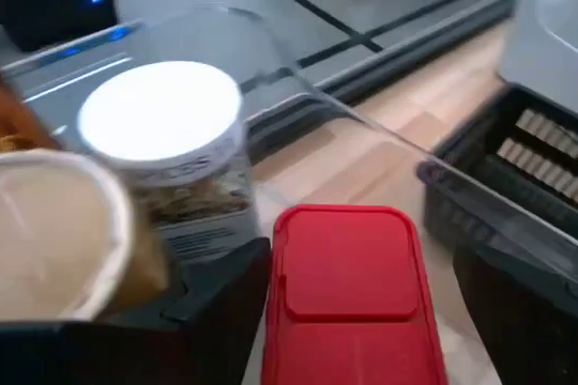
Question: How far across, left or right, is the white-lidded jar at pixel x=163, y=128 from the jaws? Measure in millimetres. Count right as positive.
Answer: -57

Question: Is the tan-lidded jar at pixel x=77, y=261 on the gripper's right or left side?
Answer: left

